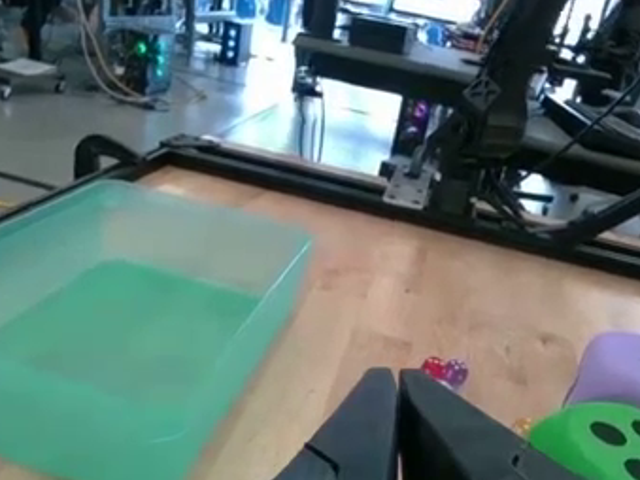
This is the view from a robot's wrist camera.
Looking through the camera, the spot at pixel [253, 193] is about 0.74m away.
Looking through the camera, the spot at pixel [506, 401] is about 0.43m away.
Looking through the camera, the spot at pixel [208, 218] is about 0.52m away.
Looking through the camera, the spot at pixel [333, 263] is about 0.60m away.
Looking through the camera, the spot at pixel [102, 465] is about 0.29m away.
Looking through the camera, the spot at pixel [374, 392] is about 0.09m away.
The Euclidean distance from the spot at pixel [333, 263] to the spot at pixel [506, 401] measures 0.23m.
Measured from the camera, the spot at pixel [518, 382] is 0.45m away.
